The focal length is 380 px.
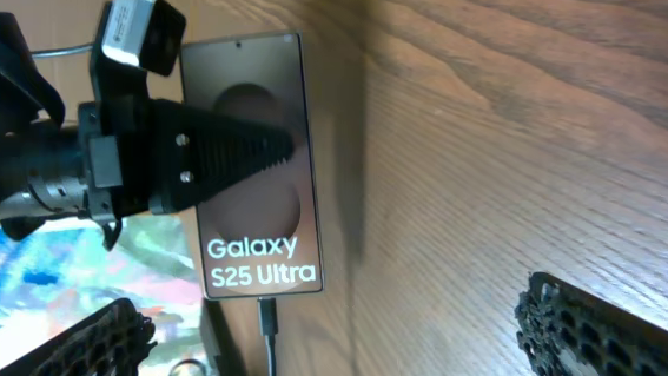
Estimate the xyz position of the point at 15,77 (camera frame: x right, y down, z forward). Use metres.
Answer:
(-0.187, -0.065, 0.213)

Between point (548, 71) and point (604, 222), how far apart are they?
0.189 ft

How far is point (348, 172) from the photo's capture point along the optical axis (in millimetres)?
261

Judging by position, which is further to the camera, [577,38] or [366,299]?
[366,299]

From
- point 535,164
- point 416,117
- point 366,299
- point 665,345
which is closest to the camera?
point 665,345

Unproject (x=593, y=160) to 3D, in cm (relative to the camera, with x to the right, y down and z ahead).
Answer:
(8.8, -0.9, 13.2)

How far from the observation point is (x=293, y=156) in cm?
23.0

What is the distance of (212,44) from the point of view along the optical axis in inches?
8.80

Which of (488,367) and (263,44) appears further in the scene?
(263,44)

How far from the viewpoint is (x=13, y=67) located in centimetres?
21.1

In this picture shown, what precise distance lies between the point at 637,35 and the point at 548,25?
3.0 centimetres

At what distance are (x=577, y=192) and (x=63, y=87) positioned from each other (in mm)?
786

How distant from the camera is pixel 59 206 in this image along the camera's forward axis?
223 millimetres

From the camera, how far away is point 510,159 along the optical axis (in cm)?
15.8

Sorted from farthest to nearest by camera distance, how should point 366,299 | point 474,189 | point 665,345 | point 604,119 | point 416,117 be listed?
point 366,299 > point 416,117 > point 474,189 > point 604,119 > point 665,345

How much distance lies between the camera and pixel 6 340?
2.702ft

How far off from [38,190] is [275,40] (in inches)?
6.49

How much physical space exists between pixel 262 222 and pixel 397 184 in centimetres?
8.6

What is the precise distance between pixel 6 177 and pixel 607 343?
0.282 metres

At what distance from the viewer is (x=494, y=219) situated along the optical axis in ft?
0.543

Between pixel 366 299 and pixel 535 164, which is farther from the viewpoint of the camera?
pixel 366 299

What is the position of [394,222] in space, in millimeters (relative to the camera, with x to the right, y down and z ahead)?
(34, 19, 221)

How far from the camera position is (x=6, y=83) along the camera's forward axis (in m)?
0.211
